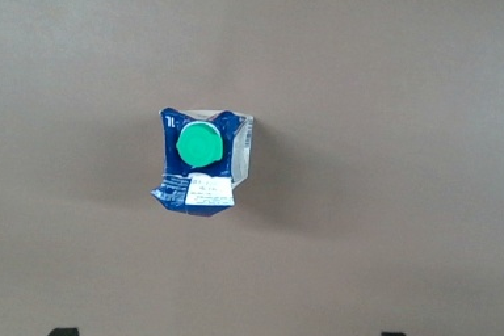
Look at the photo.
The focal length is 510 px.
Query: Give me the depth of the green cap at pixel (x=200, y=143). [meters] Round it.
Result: About 0.38 meters
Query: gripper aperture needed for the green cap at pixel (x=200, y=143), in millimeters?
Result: About 34 millimeters
